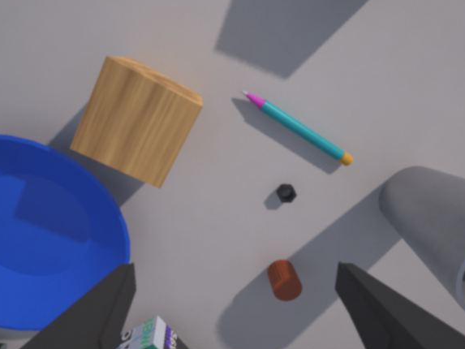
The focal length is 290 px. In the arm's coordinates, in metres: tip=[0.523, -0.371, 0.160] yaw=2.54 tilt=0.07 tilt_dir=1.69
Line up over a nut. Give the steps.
Nut: at (288, 197)
Where the gripper would land: (219, 177)
Error right in the image ≈ 0.052 m
Error up in the image ≈ -0.016 m
Image right, in the arm's axes = (cos(yaw), sin(yaw)) = (cos(2.54), sin(2.54)) = (-0.824, 0.566)
Image up, in the arm's axes = (-sin(yaw), cos(yaw)) = (-0.566, -0.824)
Move = error right × image right + error up × image up = 0.052 × (-0.824, 0.566) + (-0.016) × (-0.566, -0.824) = (-0.034, 0.043) m
Target = tip + move = (0.523, -0.371) + (-0.034, 0.043) = (0.489, -0.328) m
Distance to move = √((-0.034)² + 0.043²) = 0.055 m
Lined up already (within 0.02 m)? 0.055 ≥ 0.02, so no
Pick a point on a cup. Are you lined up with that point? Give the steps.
Cup: at (437, 226)
Where the gripper would land: (219, 177)
Error right in the image ≈ 0.122 m
Error up in the image ≈ -0.008 m
Image right, in the arm's axes = (cos(yaw), sin(yaw)) = (cos(2.54), sin(2.54)) = (-0.824, 0.566)
Image up, in the arm's axes = (-sin(yaw), cos(yaw)) = (-0.566, -0.824)
Move = error right × image right + error up × image up = 0.122 × (-0.824, 0.566) + (-0.008) × (-0.566, -0.824) = (-0.096, 0.076) m
Target = tip + move = (0.523, -0.371) + (-0.096, 0.076) = (0.427, -0.295) m
Distance to move = √((-0.096)² + 0.076²) = 0.122 m
Lined up (within 0.02 m)? 0.122 ≥ 0.02, so no
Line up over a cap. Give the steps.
Cap: at (284, 280)
Where the gripper would land: (219, 177)
Error right in the image ≈ 0.050 m
Error up in the image ≈ -0.078 m
Image right, in the arm's axes = (cos(yaw), sin(yaw)) = (cos(2.54), sin(2.54)) = (-0.824, 0.566)
Image up, in the arm's axes = (-sin(yaw), cos(yaw)) = (-0.566, -0.824)
Move = error right × image right + error up × image up = 0.050 × (-0.824, 0.566) + (-0.078) × (-0.566, -0.824) = (0.003, 0.093) m
Target = tip + move = (0.523, -0.371) + (0.003, 0.093) = (0.526, -0.278) m
Distance to move = √(0.003² + 0.093²) = 0.093 m
Lined up already (within 0.02 m)? 0.093 ≥ 0.02, so no
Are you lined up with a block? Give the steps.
Block: at (136, 120)
Where the gripper would land: (219, 177)
Error right in the image ≈ -0.047 m
Error up in the image ≈ 0.054 m
Image right, in the arm's axes = (cos(yaw), sin(yaw)) = (cos(2.54), sin(2.54)) = (-0.824, 0.566)
Image up, in the arm's axes = (-sin(yaw), cos(yaw)) = (-0.566, -0.824)
Move = error right × image right + error up × image up = -0.047 × (-0.824, 0.566) + 0.054 × (-0.566, -0.824) = (0.008, -0.071) m
Target = tip + move = (0.523, -0.371) + (0.008, -0.071) = (0.531, -0.442) m
Distance to move = √(0.008² + (-0.071)²) = 0.071 m
Lined up (within 0.02 m)? 0.071 ≥ 0.02, so no
